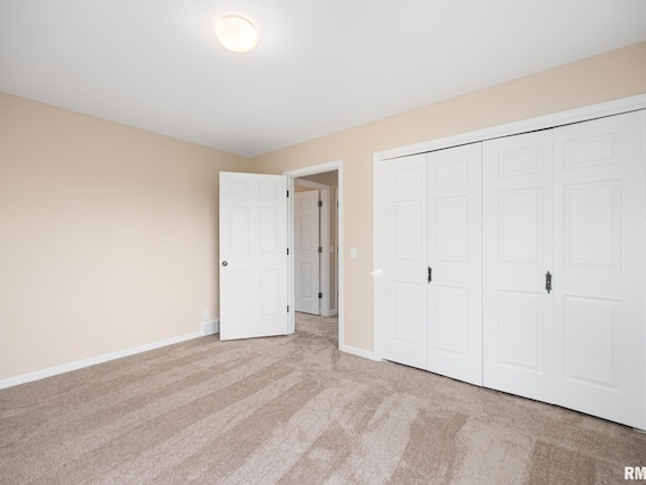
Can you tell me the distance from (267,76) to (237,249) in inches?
84.0

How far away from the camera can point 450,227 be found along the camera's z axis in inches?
106

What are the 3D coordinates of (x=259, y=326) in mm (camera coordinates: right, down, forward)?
(-827, 1084, 3839)

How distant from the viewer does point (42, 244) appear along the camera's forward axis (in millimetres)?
2656

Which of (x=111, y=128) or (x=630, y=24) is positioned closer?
(x=630, y=24)

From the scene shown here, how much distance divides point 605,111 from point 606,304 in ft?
4.23

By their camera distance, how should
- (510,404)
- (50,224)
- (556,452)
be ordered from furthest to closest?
(50,224) > (510,404) > (556,452)

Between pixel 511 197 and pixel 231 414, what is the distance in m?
2.67

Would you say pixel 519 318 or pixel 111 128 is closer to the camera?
pixel 519 318

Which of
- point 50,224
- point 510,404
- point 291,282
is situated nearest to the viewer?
point 510,404

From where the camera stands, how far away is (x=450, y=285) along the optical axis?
2.70 m

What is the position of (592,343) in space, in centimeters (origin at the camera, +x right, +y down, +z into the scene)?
(184, 69, 210)

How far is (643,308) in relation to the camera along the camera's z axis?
76.3 inches

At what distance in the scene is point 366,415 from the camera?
6.93ft

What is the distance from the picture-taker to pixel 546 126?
88.7 inches

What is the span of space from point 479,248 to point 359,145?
5.24ft

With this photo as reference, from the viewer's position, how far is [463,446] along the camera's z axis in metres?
1.80

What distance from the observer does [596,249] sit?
6.82ft

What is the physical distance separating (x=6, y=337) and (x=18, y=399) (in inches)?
21.7

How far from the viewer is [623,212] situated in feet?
6.51

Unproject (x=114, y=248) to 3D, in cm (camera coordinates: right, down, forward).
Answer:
(-223, 6, 312)

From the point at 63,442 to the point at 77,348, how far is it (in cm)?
135
